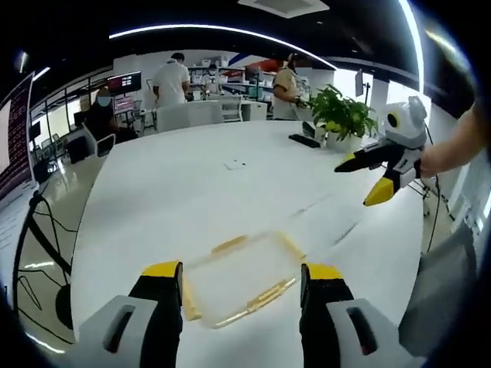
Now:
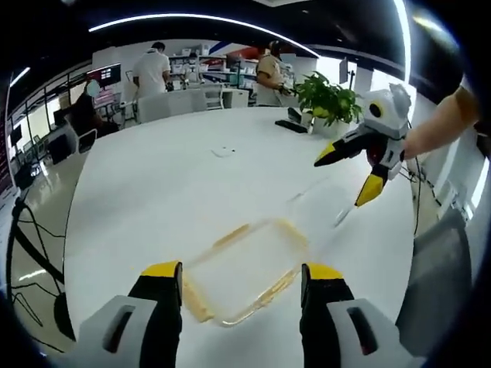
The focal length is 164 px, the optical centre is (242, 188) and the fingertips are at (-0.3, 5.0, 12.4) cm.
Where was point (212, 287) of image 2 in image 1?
[205, 289]
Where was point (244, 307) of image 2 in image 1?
[232, 311]
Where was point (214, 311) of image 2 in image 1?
[203, 310]
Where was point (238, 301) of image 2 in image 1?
[228, 304]
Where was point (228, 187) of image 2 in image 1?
[234, 199]
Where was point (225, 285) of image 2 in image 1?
[217, 289]
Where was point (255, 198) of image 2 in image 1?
[259, 211]
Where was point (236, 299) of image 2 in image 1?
[226, 302]
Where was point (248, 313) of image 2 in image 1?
[235, 316]
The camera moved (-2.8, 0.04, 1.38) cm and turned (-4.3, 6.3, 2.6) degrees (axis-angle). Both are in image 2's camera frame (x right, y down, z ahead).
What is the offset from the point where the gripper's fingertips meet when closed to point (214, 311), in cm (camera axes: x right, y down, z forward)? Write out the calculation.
In image 1: (203, 310)
Lens distortion: too large to triangulate
Depth ~ 15.9 cm
Right of the camera ~ -3.4 cm
Down from the camera ~ 15.1 cm
Offset = (right, down, depth) - fingertips = (-3.4, 15.1, 15.9) - (-0.3, 5.0, 12.4) = (-3.1, 10.1, 3.5) cm
If I closed now, would that point be between the fingertips? no
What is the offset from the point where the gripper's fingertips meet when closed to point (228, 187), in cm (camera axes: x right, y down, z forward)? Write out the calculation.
In image 1: (234, 199)
Lens distortion: small
With the camera's turn undone = (234, 199) rotated by (4.3, -6.3, -2.6) degrees = (216, 187)
Shift in x = 216 - 228 = -12 px
Pixels from centre = 216 - 242 = -26 px
Depth = (focal length * move right - pixels from centre * move ahead) / shift = (164 * (-2.8) - (-26) * 1.38) / (-12) = (-459.2 - (-35.88)) / (-12) = -423.32 / (-12) = 35.3 cm
Right of the camera ~ -3.1 cm
Down from the camera ~ -0.4 cm
Offset = (right, down, depth) - fingertips = (-3.1, -0.4, 35.3) - (-0.3, 5.0, 12.4) = (-2.8, -5.4, 22.9) cm
If I closed now, would that point be between the fingertips? no
